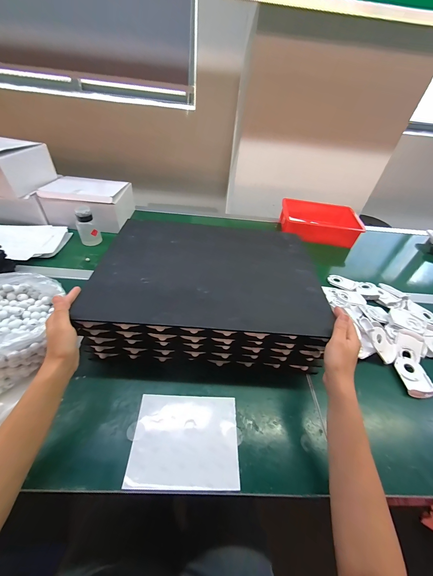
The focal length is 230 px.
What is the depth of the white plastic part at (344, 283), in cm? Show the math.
Endpoints: (327, 277), (356, 288)
Actual span ≈ 10.0 cm
Apparent span = √((356 − 327)² + (288 − 277)²) = 31 px
Distance from the camera = focal length × actual span / apparent span = 230 × 10.0 / 31 = 74.2 cm
